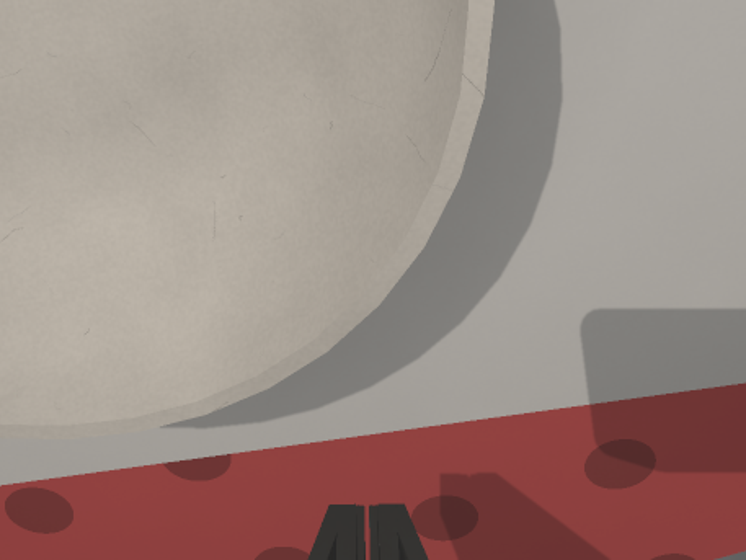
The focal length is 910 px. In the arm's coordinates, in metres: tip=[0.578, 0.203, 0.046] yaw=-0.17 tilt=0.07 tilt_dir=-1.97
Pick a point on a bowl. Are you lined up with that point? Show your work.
Bowl: pixel (136, 183)
Spot straight below the gripper: (367, 361)
Offset right in the image ≈ -0.038 m
Offset up in the image ≈ 0.041 m
Image right, in the arm's axes = (cos(yaw), sin(yaw)) = (cos(-0.17), sin(-0.17)) = (0.986, -0.169)
Image up, in the arm's axes = (-sin(yaw), cos(yaw)) = (0.169, 0.986)
Move = offset right × image right + offset up × image up = -0.038 × (0.986, -0.169) + 0.041 × (0.169, 0.986) = (-0.031, 0.047) m
New position = tip + move = (0.578, 0.203) + (-0.031, 0.047) = (0.547, 0.250) m
Length of the move = √((-0.031)² + 0.047²) = 0.056 m
Lined up (within 0.02 m)? 0.056 ≥ 0.02, so no
